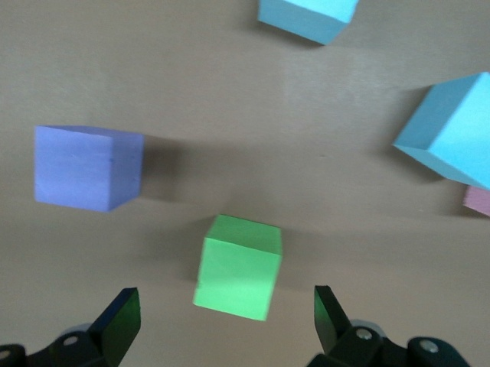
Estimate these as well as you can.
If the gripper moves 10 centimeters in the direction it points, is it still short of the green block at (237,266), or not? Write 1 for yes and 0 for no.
0
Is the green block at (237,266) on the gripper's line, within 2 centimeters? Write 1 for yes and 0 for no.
1
